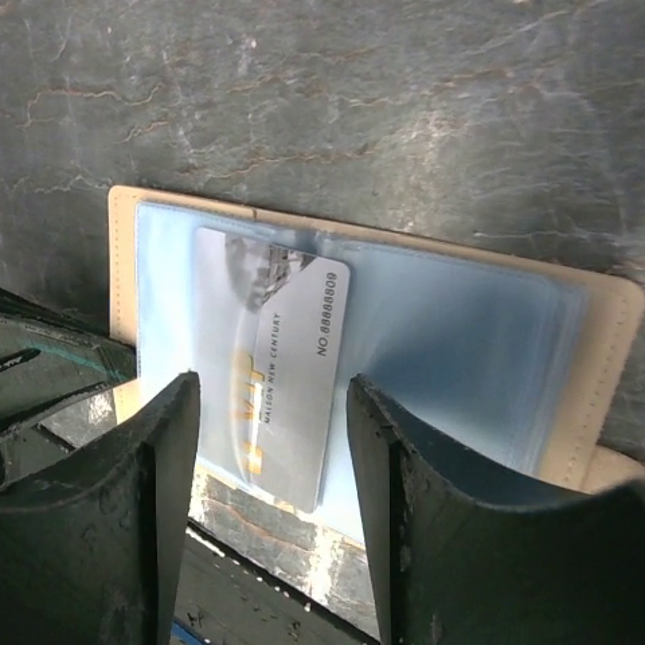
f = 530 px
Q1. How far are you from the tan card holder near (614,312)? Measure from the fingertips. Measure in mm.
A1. 87

